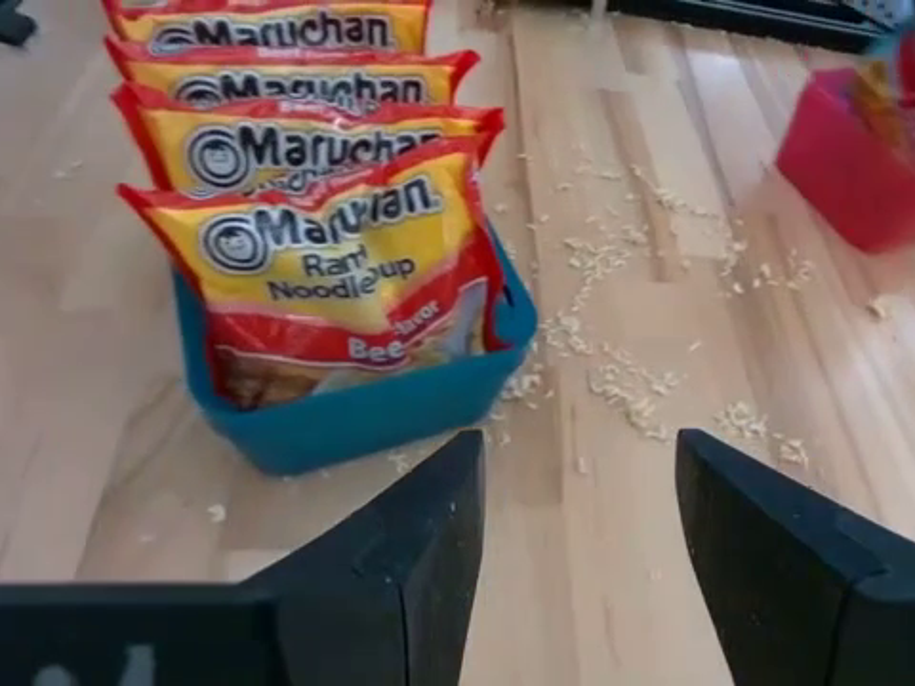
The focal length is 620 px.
Find the left/right offset of the red plastic bin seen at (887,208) relative to the tips of the gripper. Answer: 221 millimetres right
How far ahead of your fingertips is the red plastic bin, counting only the way the gripper faces? Answer: Roughly 309 millimetres
